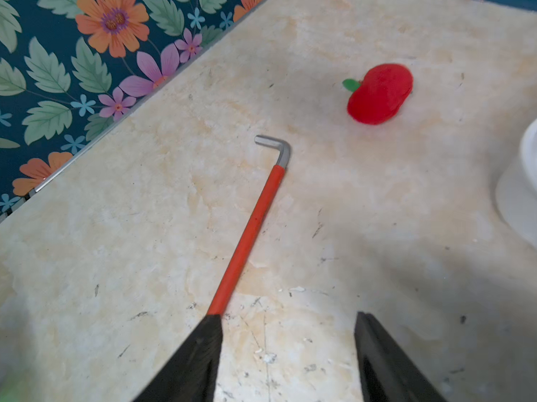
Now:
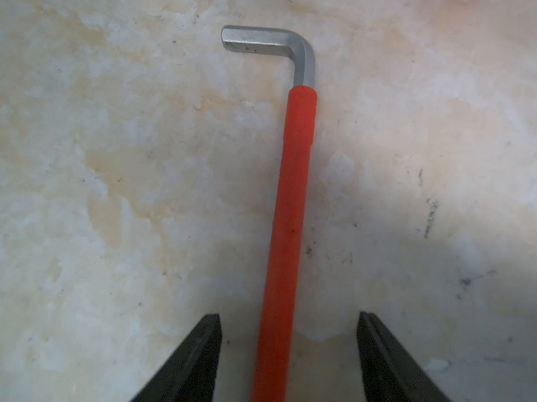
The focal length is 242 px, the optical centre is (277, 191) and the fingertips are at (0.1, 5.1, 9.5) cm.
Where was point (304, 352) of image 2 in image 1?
[249, 270]
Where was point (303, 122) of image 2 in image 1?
[274, 179]
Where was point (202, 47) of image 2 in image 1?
[247, 141]
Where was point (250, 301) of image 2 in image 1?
[234, 245]
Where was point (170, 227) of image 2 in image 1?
[214, 210]
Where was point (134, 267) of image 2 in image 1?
[197, 223]
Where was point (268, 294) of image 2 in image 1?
[241, 241]
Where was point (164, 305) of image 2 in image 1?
[204, 239]
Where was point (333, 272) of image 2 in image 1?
[270, 242]
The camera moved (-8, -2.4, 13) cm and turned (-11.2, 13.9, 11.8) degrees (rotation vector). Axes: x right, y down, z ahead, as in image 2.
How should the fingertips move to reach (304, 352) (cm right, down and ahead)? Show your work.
In image 1: (249, 270)
Lens distortion: small
Corrected for the turn = (249, 270) rotated by (11.2, -13.9, -11.8) degrees = (202, 233)
Shift in y = 233 − 352 = -119 px
Pixels from centre = 233 − 191 = 42 px
Depth = (focal length × move down − pixels from centre × move ahead) / shift = (242 × (-2.4) − 42 × 13) / (-119) = (-580.8 − 546) / (-119) = -1126.8 / (-119) = 9.5 cm
Right of the camera ≈ 1.0 cm
Down from the camera ≈ 5.9 cm
Offset = (right, down, depth) − fingertips = (1.0, 5.9, 9.5) − (0.1, 5.1, 9.5) = (0.9, 0.8, 0.0) cm
Would the fingertips close on that exact spot? yes
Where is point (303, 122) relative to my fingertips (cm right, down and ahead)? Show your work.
In image 1: (274, 179)
Lens distortion: small
Corrected for the turn = (274, 179) rotated by (11.2, -13.9, -11.8) degrees = (205, 137)
Shift in x = 205 − 303 = -98 px
Pixels from centre = 205 − 277 = -72 px
Depth = (focal length × move right − pixels from centre × move ahead) / shift = (242 × (-8) − (-72) × 13) / (-98) = (-1936 − (-936)) / (-98) = -1000 / (-98) = 10.2 cm
Right of the camera ≈ 1.1 cm
Down from the camera ≈ -2.7 cm
Offset = (right, down, depth) − fingertips = (1.1, -2.7, 10.2) − (0.1, 5.1, 9.5) = (1.0, -7.8, 0.7) cm
Would the fingertips close on that exact spot? no
